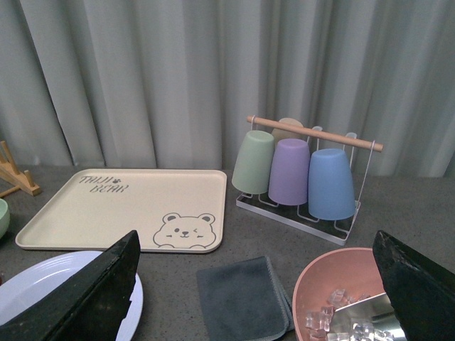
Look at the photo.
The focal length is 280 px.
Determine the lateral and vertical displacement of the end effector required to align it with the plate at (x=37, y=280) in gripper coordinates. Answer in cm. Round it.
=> 29 to the left; 28 down
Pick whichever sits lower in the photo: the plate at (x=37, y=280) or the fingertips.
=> the plate at (x=37, y=280)
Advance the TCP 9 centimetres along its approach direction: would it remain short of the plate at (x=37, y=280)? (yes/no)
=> yes
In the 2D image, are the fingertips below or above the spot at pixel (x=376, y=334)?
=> above
